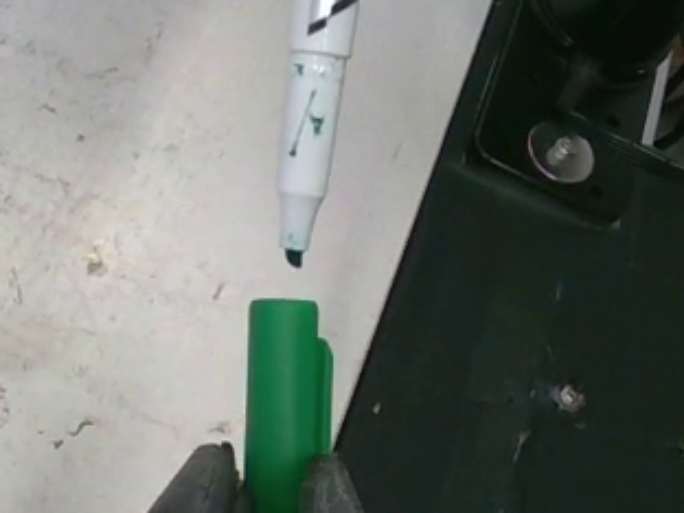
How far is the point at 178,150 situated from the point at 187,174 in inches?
0.41

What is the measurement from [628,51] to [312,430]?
12.49 inches

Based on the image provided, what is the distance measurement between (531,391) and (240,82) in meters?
0.16

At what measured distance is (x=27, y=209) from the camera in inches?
12.65

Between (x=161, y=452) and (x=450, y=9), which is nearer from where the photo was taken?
(x=161, y=452)

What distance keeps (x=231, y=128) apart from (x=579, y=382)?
16.2 cm

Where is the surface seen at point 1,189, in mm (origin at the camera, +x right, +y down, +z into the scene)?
(-116, -22, 322)

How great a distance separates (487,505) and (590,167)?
154mm

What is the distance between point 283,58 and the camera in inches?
15.23

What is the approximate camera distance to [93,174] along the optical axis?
335 mm

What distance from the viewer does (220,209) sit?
1.131 ft

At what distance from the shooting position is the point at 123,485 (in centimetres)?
28.7

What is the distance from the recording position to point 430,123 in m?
0.39

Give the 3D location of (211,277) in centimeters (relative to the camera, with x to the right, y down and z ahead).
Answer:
(-4.6, 0.8, 33.1)

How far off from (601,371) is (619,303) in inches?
1.28

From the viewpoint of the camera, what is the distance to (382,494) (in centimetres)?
31.2

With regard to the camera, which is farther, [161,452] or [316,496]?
[161,452]

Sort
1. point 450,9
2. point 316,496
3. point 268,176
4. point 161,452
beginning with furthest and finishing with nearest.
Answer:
point 450,9
point 268,176
point 161,452
point 316,496

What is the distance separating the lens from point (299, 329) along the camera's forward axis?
0.15m

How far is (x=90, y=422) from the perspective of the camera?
0.29 meters

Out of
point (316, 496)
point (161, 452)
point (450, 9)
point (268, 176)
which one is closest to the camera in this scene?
point (316, 496)

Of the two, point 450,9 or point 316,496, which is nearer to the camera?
point 316,496

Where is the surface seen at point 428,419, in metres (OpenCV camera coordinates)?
(0.030, 0.058, 0.331)
